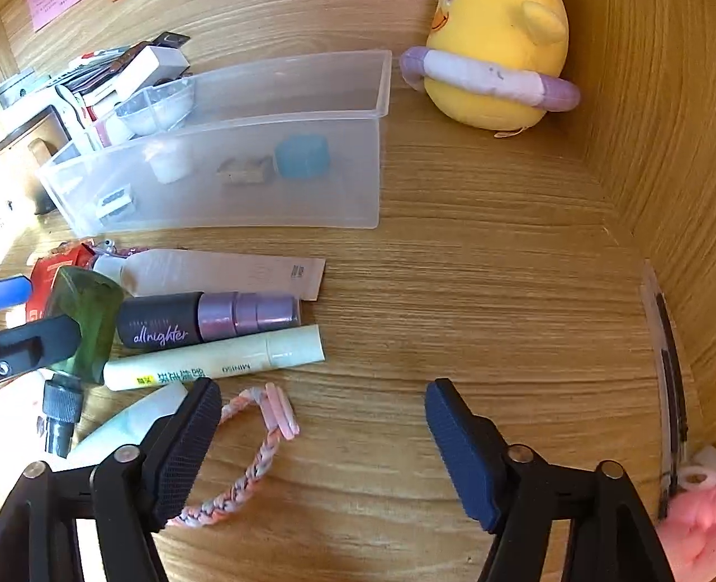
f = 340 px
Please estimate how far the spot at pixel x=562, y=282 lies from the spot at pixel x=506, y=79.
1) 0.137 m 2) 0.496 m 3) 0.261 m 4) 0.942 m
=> 1
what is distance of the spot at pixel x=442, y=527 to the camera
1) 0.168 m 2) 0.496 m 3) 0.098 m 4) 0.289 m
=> 3
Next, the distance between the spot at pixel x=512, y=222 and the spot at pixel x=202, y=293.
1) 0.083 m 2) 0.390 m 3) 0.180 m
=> 3
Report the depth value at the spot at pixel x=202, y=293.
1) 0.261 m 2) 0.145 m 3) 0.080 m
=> 2
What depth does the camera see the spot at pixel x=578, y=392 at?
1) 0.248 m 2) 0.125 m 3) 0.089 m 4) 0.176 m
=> 2
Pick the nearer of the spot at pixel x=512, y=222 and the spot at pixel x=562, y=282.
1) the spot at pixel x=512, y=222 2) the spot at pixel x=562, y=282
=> 2
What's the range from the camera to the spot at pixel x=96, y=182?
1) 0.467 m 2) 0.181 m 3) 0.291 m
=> 2
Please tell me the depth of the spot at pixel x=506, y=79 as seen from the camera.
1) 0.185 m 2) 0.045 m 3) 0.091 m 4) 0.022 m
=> 1
